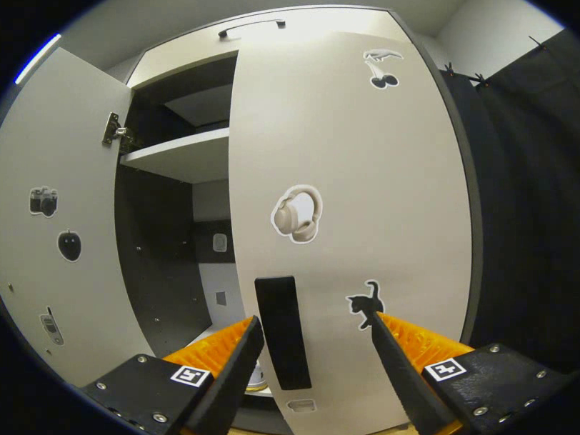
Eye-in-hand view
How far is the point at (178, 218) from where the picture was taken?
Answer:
From the viewpoint of this photo, the point at (178, 218) is 0.506 metres away.
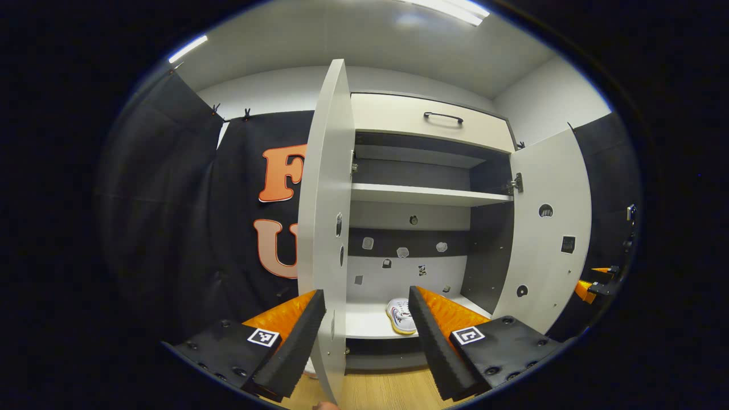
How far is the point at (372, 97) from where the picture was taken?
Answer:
From the viewpoint of this photo, the point at (372, 97) is 0.449 metres away.
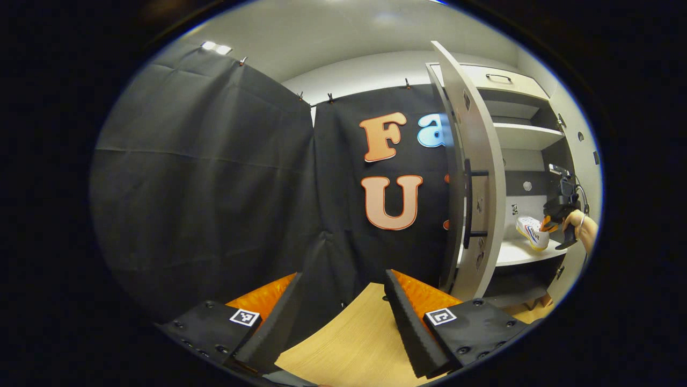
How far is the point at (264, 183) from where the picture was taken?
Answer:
From the viewpoint of this photo, the point at (264, 183) is 0.726 metres away.
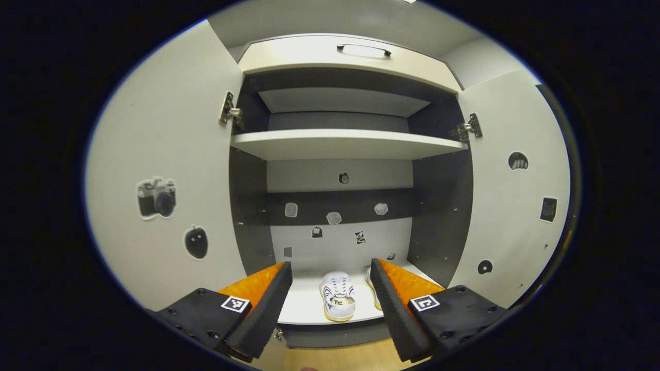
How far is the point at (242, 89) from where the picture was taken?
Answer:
From the viewpoint of this photo, the point at (242, 89) is 0.259 metres away.
